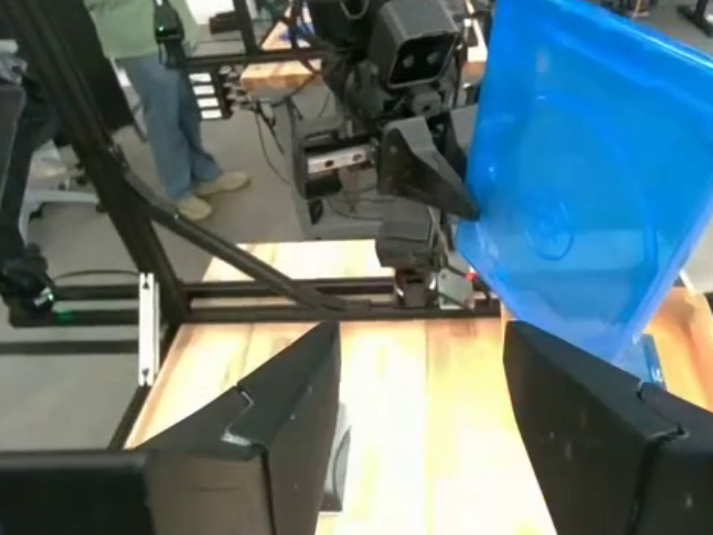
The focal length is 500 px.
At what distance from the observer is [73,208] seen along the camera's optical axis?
107.79 inches

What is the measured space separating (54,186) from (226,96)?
61.45 inches

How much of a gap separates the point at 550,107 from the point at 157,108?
7.077 ft

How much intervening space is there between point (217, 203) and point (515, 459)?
2211 millimetres

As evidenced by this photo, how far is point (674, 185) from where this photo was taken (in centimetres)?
17.8

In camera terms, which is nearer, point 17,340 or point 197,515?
point 197,515

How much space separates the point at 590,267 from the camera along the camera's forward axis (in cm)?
23.0

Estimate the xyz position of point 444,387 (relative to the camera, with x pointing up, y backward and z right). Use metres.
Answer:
(-0.153, -0.629, 0.113)

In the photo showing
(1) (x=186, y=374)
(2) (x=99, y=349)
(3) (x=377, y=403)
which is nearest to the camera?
(3) (x=377, y=403)

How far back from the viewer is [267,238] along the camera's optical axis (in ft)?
7.320

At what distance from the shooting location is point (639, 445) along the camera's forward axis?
5.9 cm

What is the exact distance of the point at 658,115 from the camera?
0.174 meters

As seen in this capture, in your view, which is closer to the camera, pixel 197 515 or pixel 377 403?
pixel 197 515

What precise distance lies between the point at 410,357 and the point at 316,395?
0.604 meters

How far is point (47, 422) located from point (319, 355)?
1968 mm

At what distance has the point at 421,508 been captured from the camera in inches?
20.55

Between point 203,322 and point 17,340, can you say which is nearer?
point 203,322

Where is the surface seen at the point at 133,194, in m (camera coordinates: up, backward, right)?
(0.089, -0.619, -0.271)

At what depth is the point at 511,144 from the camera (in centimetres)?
25.4

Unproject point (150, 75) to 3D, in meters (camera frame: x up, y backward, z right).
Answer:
(0.755, -1.982, -0.808)

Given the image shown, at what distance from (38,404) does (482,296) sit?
5.594ft

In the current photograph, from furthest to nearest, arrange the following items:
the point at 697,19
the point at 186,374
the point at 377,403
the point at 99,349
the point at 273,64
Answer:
the point at 697,19
the point at 99,349
the point at 273,64
the point at 186,374
the point at 377,403

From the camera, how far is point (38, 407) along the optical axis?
175.0 cm
